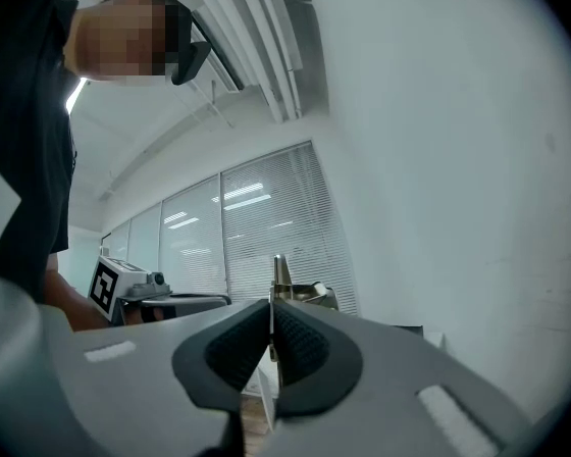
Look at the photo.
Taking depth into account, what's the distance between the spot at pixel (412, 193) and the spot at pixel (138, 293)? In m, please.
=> 0.97 m
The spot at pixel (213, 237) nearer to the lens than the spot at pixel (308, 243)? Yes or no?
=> no
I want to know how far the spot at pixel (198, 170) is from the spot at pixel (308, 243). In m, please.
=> 1.60 m
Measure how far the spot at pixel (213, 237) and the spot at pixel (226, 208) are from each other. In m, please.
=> 0.32 m
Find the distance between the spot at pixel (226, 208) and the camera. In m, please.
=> 1.49 m
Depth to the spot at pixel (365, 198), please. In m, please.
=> 1.19 m
